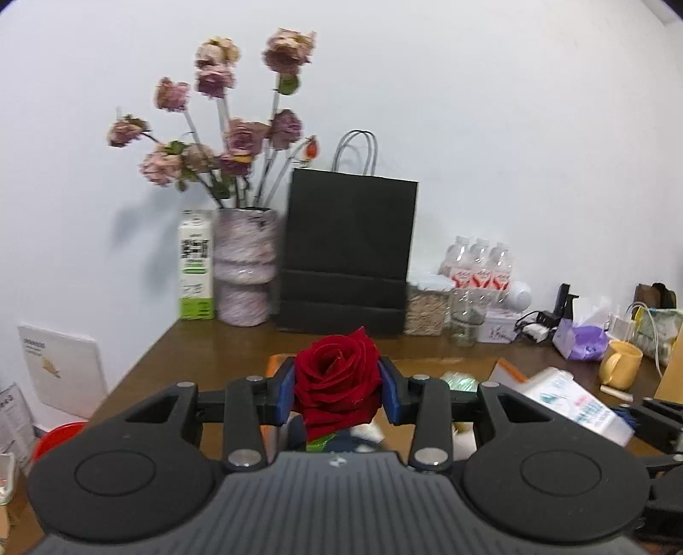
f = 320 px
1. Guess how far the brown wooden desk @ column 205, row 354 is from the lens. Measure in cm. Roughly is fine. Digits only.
50
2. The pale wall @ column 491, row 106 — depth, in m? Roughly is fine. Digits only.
0.65
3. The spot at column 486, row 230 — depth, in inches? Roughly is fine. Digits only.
29
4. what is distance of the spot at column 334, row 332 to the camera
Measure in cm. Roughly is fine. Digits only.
64
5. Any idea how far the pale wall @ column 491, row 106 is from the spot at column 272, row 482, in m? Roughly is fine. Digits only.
0.87
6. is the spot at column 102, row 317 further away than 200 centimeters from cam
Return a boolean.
false
